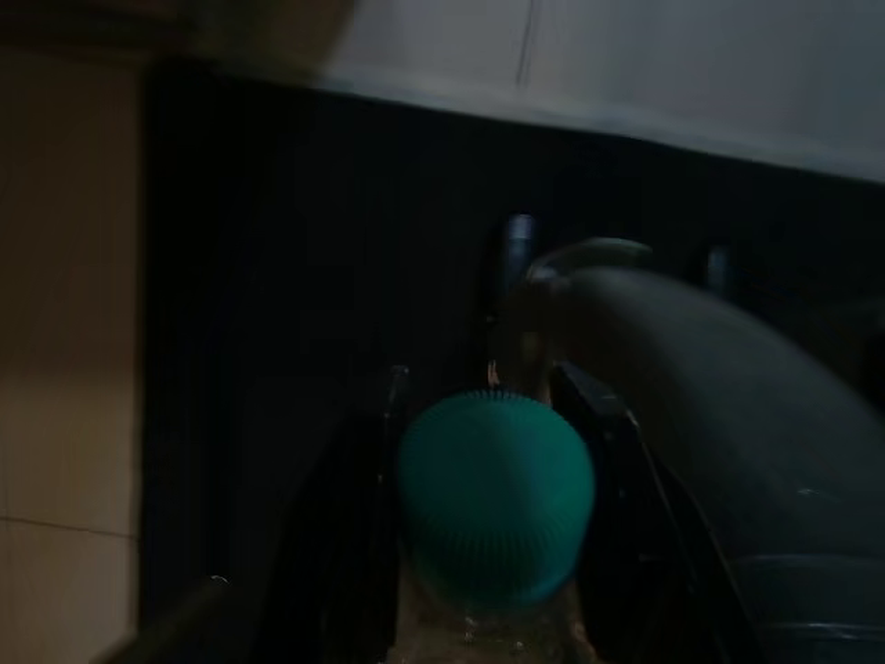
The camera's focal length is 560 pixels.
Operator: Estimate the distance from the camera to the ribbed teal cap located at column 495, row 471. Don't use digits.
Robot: three inches
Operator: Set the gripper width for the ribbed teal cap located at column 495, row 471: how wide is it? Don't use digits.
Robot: one inch
